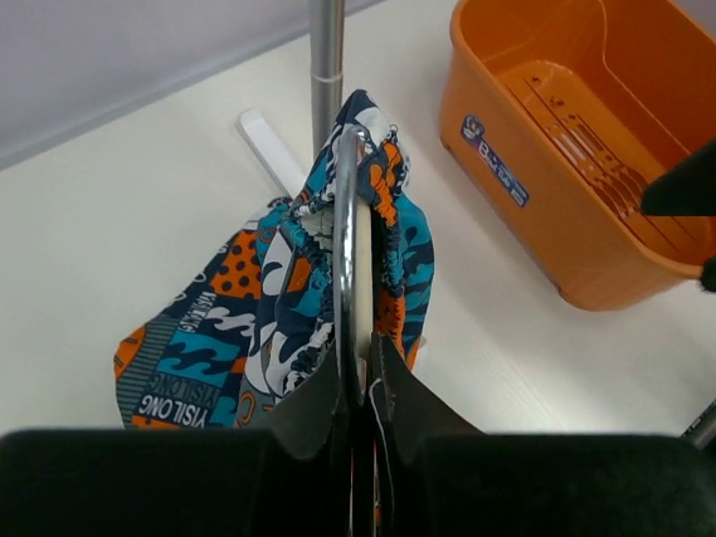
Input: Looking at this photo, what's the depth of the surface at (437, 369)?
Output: About 52.7 centimeters.
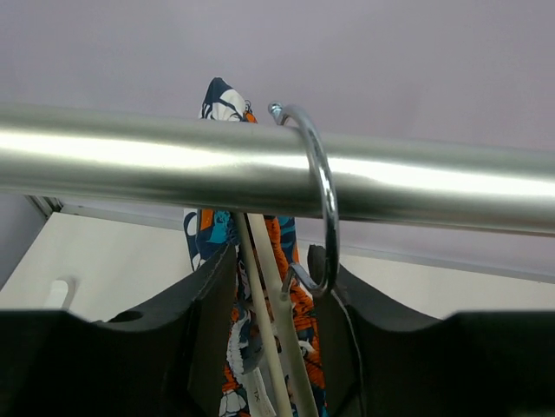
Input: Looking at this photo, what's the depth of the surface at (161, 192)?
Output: About 7.3 centimeters.
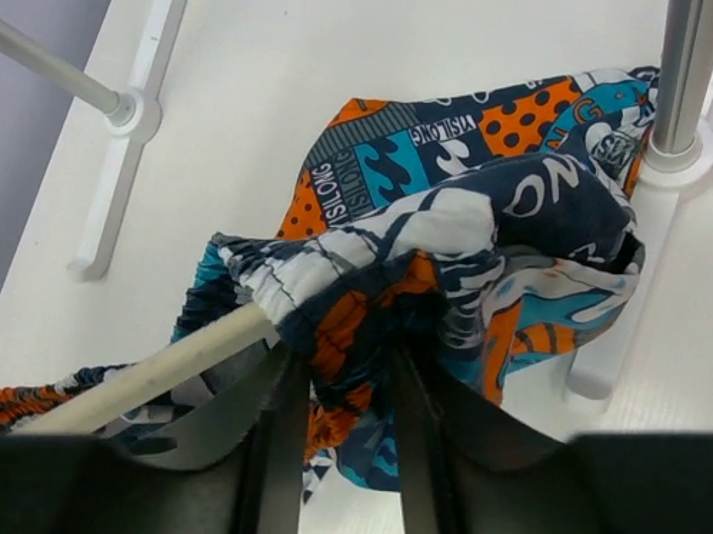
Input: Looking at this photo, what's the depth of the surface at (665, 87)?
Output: About 29.2 centimeters.
